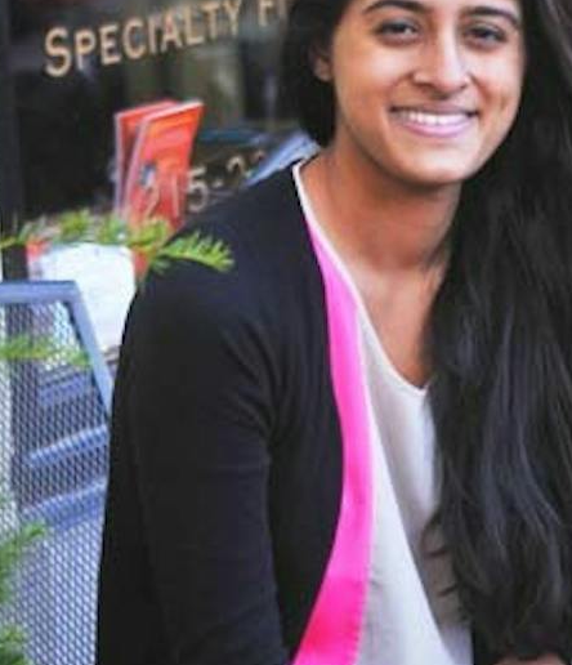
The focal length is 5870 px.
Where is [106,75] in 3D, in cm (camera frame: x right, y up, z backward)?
(-26, 37, -843)

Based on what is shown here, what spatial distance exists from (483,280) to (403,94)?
10.5 inches

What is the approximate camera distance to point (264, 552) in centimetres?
538

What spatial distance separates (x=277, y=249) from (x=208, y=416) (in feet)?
0.92

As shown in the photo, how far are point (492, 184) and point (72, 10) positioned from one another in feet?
7.94

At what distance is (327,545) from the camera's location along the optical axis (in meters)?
5.52

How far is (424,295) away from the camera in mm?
5804

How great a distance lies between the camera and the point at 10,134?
7932mm

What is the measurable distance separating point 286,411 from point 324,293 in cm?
15

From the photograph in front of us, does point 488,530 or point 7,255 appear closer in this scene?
point 488,530

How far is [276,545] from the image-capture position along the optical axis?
18.2ft

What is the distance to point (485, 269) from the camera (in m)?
5.84

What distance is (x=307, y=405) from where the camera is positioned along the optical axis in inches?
215

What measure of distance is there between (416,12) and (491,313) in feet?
1.06

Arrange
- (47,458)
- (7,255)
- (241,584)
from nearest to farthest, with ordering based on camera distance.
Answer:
(241,584), (47,458), (7,255)

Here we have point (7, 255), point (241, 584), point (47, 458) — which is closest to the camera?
point (241, 584)

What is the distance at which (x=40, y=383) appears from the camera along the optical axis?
6499 mm

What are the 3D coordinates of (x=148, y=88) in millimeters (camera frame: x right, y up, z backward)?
(-201, 357, -8606)

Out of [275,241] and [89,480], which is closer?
[275,241]

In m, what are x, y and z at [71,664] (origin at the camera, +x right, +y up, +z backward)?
(-0.24, -0.37, -6.53)

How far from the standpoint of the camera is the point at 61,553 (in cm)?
653

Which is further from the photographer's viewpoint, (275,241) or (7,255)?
(7,255)

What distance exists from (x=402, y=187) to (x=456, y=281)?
0.50ft
